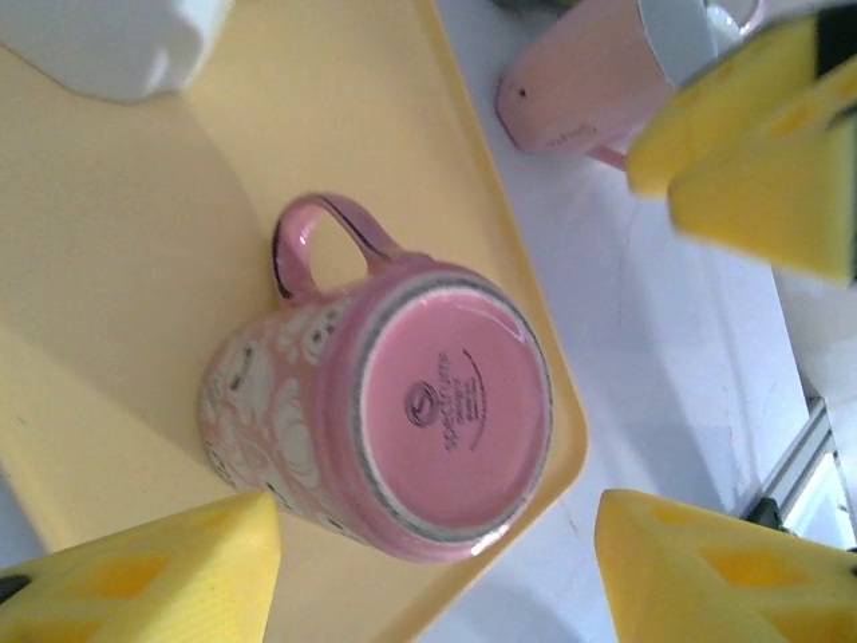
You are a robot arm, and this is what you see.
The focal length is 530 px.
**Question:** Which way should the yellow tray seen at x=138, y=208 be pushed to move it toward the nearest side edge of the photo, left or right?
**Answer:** left

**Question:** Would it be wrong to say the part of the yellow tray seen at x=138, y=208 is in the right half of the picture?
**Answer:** yes

